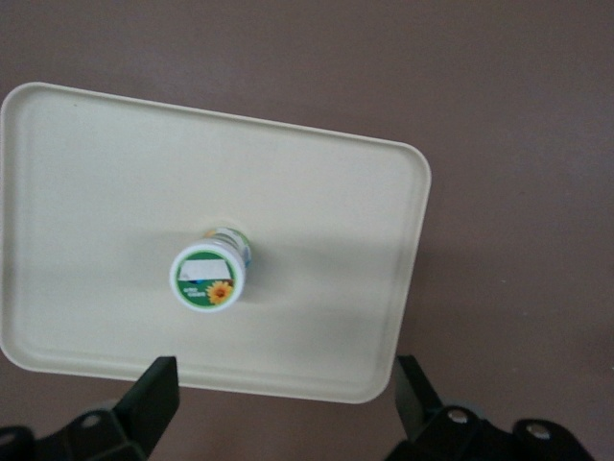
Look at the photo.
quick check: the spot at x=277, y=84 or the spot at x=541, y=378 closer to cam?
the spot at x=277, y=84
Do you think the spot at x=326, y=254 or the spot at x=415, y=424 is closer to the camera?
the spot at x=415, y=424
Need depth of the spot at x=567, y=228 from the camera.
379 mm
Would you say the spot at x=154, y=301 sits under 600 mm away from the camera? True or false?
true
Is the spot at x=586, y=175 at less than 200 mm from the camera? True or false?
false
